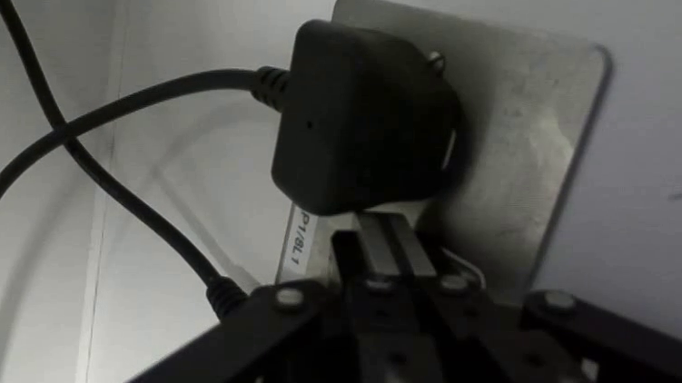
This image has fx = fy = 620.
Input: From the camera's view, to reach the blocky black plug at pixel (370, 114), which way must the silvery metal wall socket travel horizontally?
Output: left
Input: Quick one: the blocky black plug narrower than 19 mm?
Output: no
